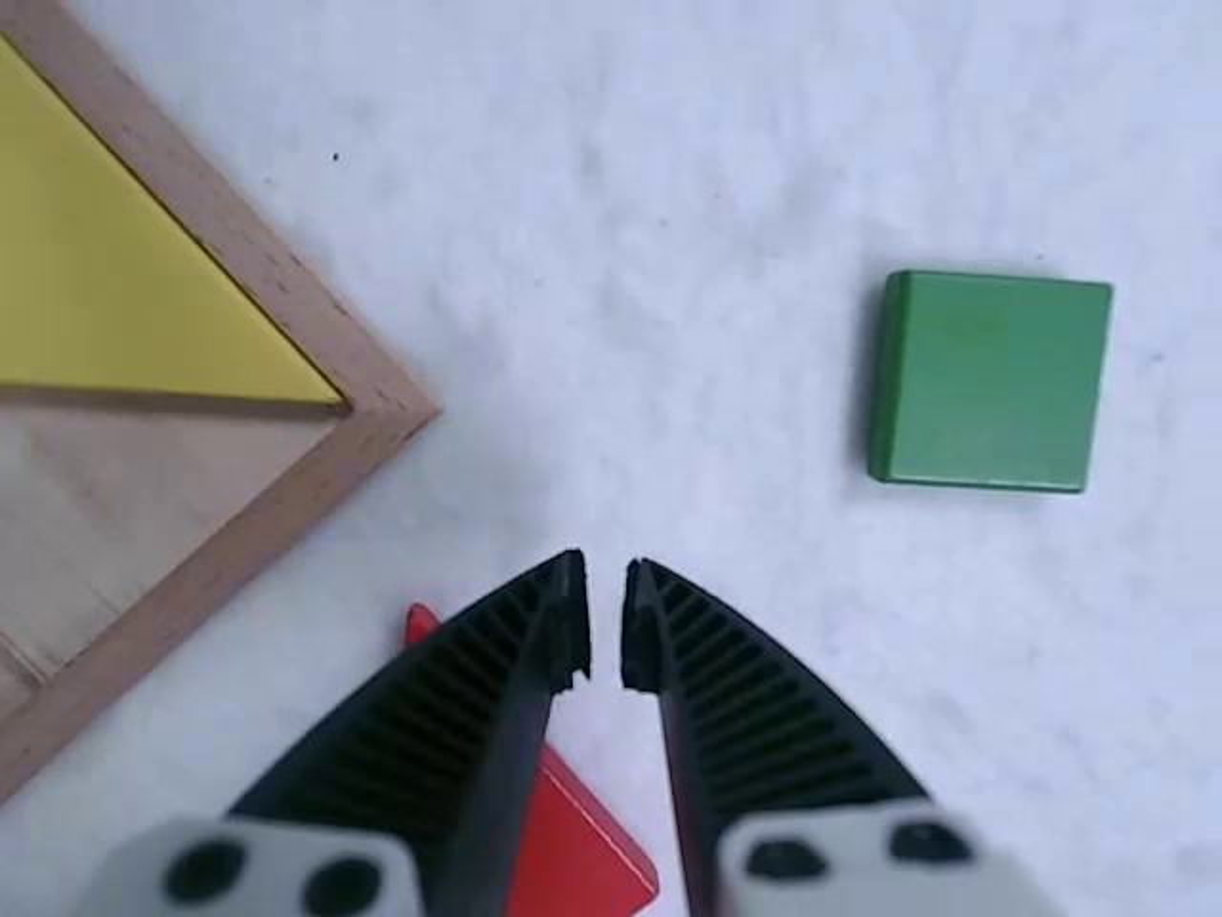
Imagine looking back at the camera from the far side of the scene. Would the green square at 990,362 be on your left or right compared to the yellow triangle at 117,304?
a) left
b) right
a)
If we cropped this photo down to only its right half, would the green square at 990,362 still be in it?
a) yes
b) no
a)
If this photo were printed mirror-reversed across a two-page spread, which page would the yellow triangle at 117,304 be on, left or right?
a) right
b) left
a)
